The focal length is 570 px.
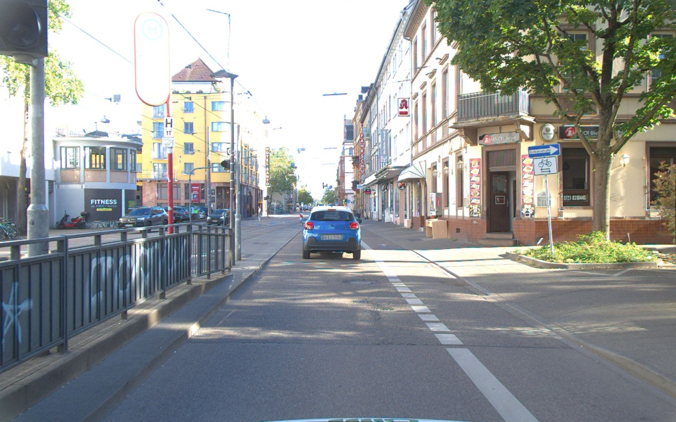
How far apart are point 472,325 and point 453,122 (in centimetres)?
1761

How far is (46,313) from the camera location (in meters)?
4.49

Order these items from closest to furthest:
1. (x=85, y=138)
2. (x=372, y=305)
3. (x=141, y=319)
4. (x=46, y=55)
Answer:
(x=46, y=55), (x=141, y=319), (x=372, y=305), (x=85, y=138)

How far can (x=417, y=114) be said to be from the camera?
34609 millimetres

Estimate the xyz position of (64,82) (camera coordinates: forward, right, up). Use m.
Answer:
(32.75, -16.08, 6.89)

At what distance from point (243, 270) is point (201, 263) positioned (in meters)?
3.38

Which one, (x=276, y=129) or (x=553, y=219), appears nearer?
(x=553, y=219)

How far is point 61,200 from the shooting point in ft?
141

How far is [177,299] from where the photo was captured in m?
7.70

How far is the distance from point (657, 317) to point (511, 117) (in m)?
12.4

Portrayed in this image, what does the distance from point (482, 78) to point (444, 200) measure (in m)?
9.88

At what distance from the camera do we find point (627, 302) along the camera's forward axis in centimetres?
889

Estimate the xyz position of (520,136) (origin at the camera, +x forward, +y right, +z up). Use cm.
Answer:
(1984, 619, 237)

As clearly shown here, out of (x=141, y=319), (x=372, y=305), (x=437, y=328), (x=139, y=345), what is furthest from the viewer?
(x=372, y=305)

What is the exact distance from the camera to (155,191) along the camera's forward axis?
3135 inches

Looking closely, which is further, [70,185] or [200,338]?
[70,185]

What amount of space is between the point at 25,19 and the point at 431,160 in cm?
2623

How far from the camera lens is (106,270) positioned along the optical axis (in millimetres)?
5656

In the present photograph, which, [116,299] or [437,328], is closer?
[116,299]

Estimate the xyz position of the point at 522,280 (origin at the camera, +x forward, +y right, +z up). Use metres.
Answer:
(12.07, 3.80, -1.48)

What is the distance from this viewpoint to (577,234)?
778 inches

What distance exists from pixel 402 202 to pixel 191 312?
1370 inches

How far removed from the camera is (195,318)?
732cm
